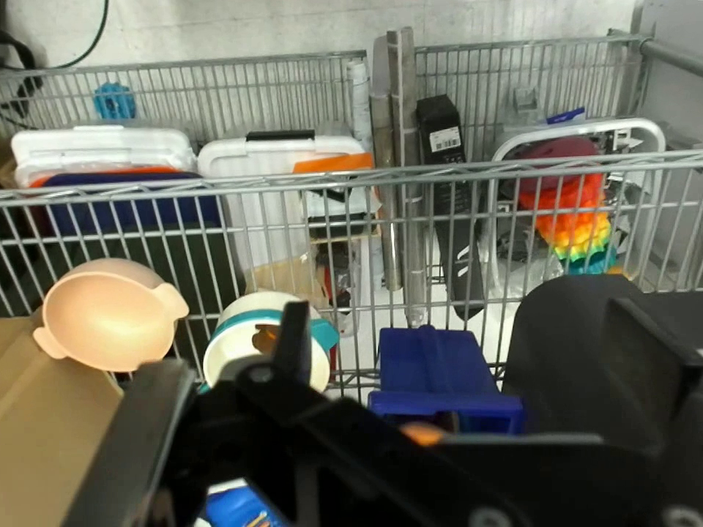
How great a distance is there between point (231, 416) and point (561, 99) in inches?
43.35

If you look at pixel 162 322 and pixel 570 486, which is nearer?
pixel 570 486

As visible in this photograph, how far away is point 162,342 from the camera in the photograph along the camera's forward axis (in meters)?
0.535

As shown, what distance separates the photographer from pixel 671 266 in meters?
0.962

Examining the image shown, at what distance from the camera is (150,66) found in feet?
3.374

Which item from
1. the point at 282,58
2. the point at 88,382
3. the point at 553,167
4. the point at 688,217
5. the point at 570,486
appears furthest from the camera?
the point at 282,58

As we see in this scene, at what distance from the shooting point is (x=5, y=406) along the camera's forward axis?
1.555ft

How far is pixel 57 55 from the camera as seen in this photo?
1059mm

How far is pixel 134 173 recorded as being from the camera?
0.886 meters

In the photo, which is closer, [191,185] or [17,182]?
[191,185]

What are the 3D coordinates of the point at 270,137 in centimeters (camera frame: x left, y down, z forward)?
(13.5, -21.1, 90.1)

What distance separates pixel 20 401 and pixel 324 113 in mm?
764

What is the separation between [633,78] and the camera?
3.314 feet

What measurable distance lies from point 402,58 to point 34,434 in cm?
77.7

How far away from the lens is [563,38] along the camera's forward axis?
1.008 m

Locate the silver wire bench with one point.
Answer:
(408, 174)

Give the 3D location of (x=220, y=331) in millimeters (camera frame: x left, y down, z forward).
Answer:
(124, 65, 512)

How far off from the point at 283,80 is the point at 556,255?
614 millimetres
